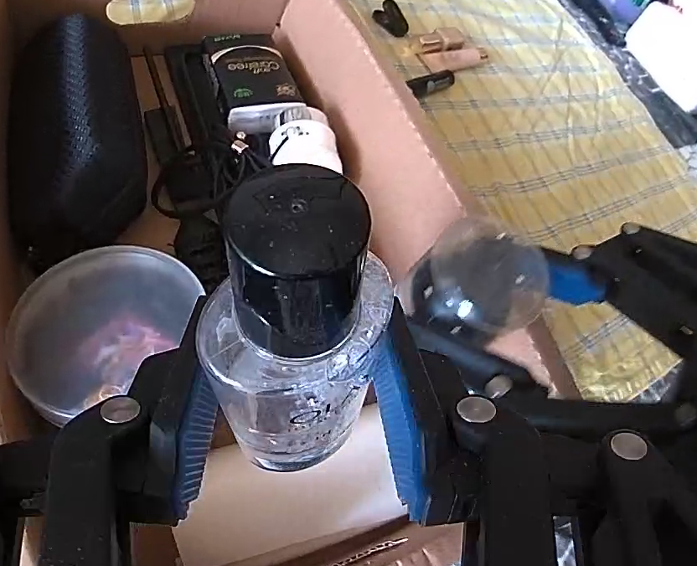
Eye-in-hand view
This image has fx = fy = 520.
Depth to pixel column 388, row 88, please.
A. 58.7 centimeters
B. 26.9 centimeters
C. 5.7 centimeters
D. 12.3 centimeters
B
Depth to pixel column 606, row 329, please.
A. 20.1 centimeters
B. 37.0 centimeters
B
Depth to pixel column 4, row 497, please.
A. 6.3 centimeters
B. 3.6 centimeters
A
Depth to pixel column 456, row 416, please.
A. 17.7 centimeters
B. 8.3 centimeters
B
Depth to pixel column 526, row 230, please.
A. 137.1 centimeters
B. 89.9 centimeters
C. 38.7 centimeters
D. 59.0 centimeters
C
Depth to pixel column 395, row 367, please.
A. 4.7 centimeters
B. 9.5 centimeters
B
